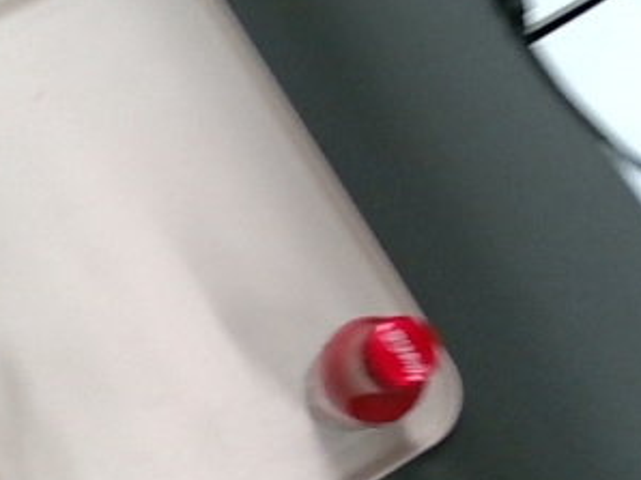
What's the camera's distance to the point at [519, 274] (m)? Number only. 0.539
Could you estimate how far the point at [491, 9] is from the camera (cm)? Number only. 58.7
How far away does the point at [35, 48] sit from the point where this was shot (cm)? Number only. 54.6
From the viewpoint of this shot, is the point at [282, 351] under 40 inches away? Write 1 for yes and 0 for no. 1
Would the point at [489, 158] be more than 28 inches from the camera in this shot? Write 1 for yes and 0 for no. 0
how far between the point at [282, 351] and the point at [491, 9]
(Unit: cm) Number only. 27.8
